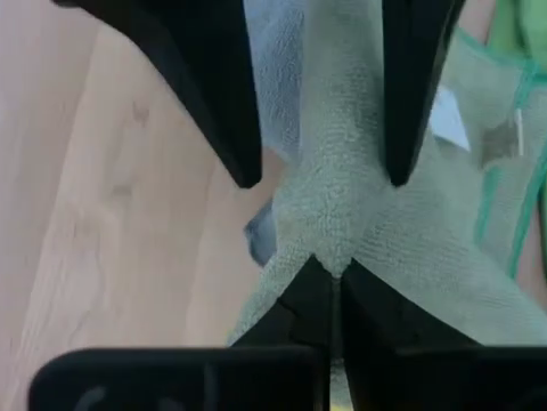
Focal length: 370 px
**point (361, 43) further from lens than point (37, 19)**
no

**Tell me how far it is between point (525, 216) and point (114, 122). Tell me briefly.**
Straight line: 0.253 meters.

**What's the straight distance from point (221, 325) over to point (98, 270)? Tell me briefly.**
0.080 meters or so.

